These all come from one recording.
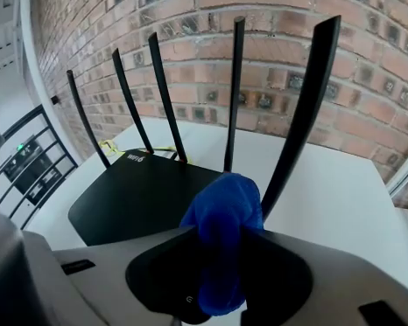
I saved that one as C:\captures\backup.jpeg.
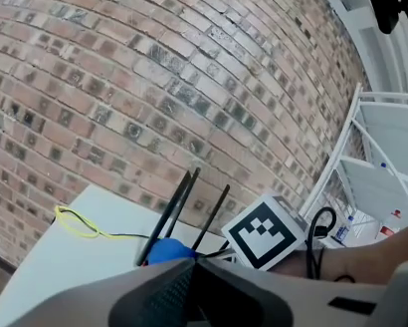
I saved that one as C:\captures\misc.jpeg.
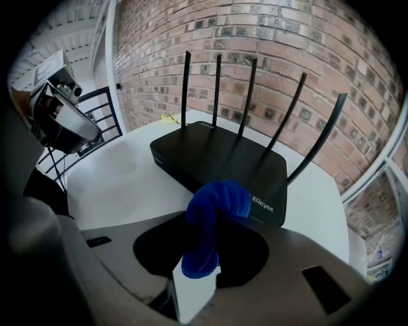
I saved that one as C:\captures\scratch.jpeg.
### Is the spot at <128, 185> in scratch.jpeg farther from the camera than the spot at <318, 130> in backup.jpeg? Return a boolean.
False

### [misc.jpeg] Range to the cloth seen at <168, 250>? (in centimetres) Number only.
22.7

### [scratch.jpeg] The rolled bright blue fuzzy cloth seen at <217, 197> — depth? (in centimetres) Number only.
9.4

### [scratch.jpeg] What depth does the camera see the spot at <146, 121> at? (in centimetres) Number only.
90.3

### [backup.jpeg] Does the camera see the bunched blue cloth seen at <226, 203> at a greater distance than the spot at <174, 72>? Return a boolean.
False

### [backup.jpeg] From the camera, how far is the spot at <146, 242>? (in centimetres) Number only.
6.9

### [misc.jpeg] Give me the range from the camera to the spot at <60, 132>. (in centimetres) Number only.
35.3

